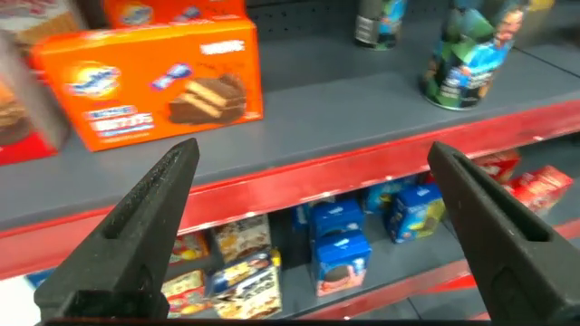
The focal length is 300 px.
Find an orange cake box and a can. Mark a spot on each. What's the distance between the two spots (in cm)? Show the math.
Orange cake box: pixel (149, 82), depth: about 26.1 cm
Can: pixel (480, 30), depth: about 28.3 cm
Gap across the image: about 31.3 cm
Depth gap = 28.3 - 26.1 = 2.2 cm
Total distance = sqrt(gap across the image^2 + depth gap^2) = sqrt(31.3^2 + 2.2^2) = 31.4 cm
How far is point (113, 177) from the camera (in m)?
0.264
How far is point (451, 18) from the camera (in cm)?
29.6
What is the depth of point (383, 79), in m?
0.397
